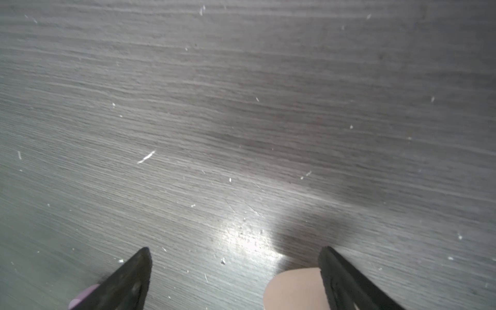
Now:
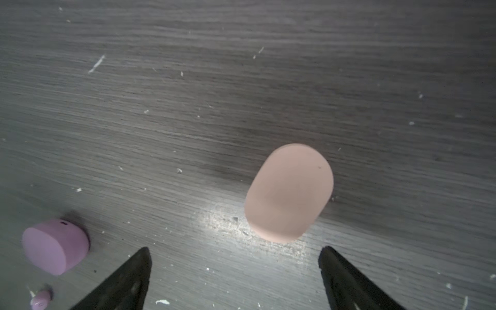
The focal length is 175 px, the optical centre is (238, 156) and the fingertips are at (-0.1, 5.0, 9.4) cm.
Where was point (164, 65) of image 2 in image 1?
[213, 170]
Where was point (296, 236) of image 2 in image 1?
out of view
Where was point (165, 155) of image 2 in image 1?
[210, 246]
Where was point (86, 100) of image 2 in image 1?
[134, 186]
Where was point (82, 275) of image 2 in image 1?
out of view
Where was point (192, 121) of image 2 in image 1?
[238, 221]
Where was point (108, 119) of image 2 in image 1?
[154, 205]
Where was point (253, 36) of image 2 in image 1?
[301, 161]
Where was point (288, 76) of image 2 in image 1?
[334, 200]
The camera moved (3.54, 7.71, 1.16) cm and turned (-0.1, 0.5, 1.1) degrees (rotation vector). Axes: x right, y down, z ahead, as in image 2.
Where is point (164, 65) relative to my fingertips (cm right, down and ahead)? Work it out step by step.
Same point in image 1: (213, 170)
Lens distortion: small
Corrected for the turn = (213, 170) rotated by (0.1, -0.5, -1.1) degrees = (212, 170)
Parallax in y = 170 - 65 = 105 px
Pixels from centre = 170 - 156 = 14 px
Depth = (focal length * move down - pixels from centre * move ahead) / parallax = (175 * 7.71 - 14 * 1.16) / 105 = (1349.25 - 16.24) / 105 = 1333.01 / 105 = 12.7 cm
Right of the camera ≈ -5.3 cm
Down from the camera ≈ -6.2 cm
From the fingertips = (right, down, depth) - fingertips = (-5.3, -6.2, 12.7) - (-0.1, 5.0, 9.4) = (-5.2, -11.2, 3.3) cm
If I closed now, would that point be between the fingertips? no
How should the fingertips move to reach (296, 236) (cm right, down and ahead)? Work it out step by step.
Same point in image 1: out of view, so can't triangulate
Depth ≈ 10.4 cm
Right of the camera ≈ 3.5 cm
Down from the camera ≈ 4.5 cm
From the fingertips = (right, down, depth) - fingertips = (3.5, 4.5, 10.4) - (-0.1, 5.0, 9.4) = (3.6, -0.5, 1.0) cm
If I closed now, would that point be between the fingertips? maybe
